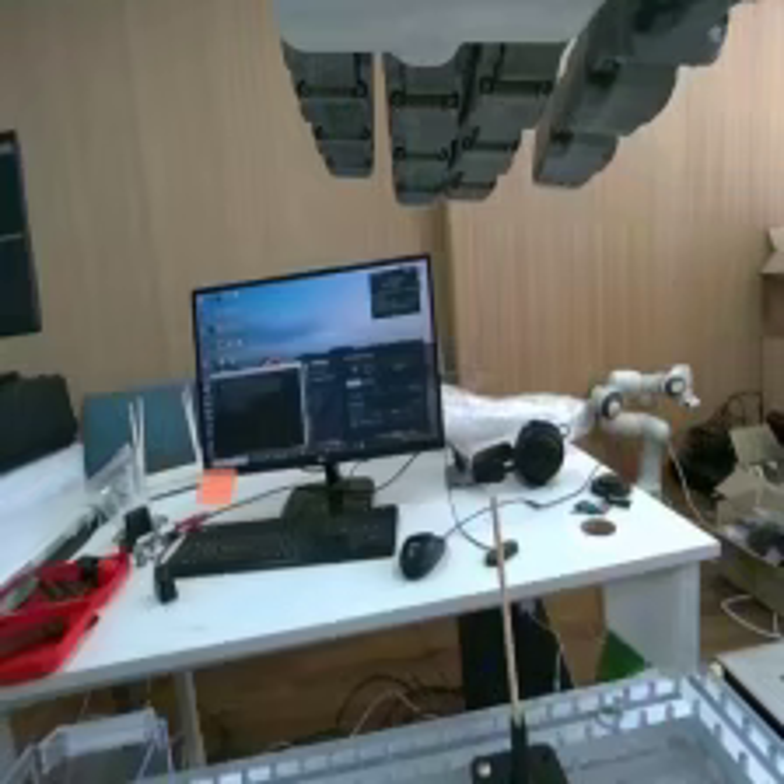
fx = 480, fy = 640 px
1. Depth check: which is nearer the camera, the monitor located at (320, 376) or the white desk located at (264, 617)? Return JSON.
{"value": "white desk"}
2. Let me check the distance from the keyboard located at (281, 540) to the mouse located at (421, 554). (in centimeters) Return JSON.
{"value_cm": 29}
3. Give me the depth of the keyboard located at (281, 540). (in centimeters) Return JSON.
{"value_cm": 90}
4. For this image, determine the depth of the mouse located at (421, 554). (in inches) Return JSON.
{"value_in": 30}
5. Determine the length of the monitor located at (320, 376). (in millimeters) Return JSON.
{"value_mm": 526}
